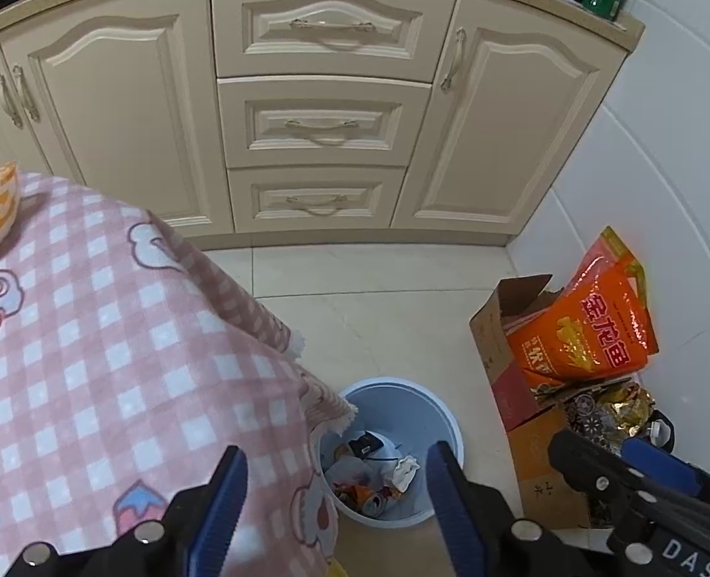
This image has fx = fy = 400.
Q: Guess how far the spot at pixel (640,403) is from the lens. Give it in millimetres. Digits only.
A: 596
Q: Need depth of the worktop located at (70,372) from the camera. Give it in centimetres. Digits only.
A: 14.9
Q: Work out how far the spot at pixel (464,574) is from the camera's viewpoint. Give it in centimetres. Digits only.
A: 6.9
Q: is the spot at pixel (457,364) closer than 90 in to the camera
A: Yes.
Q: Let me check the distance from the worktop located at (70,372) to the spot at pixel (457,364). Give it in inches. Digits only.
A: 36.7
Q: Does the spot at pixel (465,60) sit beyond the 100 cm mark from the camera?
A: No.
